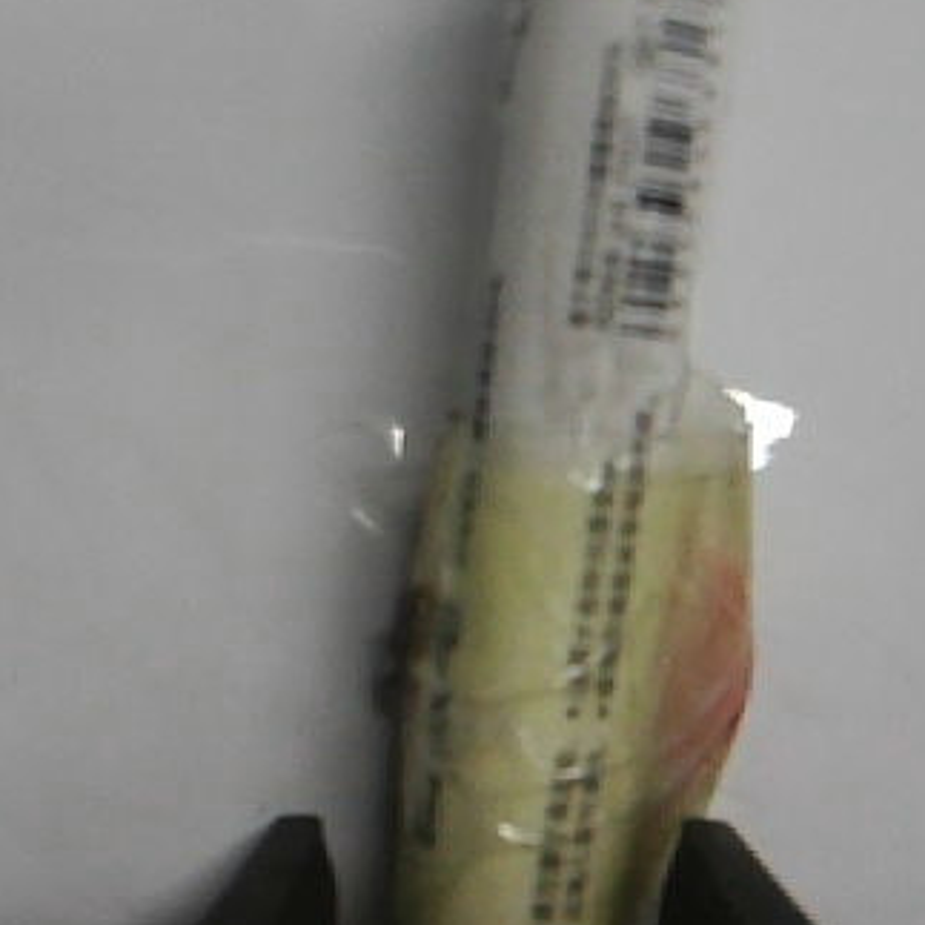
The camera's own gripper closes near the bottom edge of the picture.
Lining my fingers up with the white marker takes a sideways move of 5 millimeters right.
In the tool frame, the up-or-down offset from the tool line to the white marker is 30 millimeters up.
